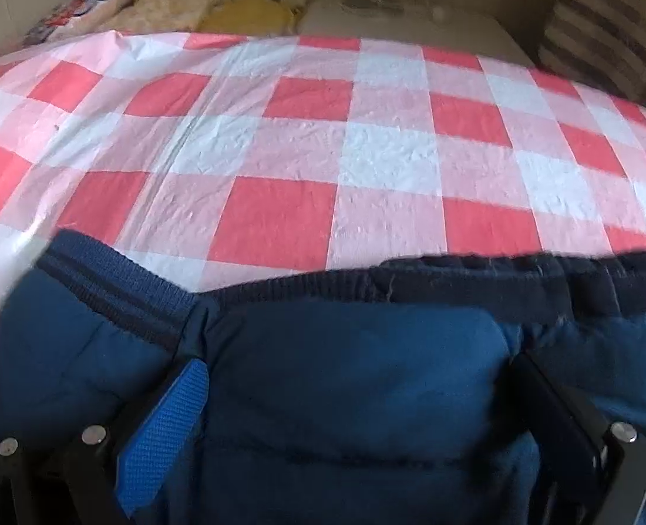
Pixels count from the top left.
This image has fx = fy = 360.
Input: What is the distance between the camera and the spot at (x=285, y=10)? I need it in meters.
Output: approximately 0.71 m
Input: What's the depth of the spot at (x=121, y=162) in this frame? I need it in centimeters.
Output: approximately 19 cm
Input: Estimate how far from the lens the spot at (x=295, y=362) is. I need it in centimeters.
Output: approximately 12 cm
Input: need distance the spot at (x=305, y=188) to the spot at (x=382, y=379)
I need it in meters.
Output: approximately 0.10 m
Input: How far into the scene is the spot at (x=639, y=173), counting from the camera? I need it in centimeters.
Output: approximately 20 cm
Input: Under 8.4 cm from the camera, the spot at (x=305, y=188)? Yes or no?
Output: no
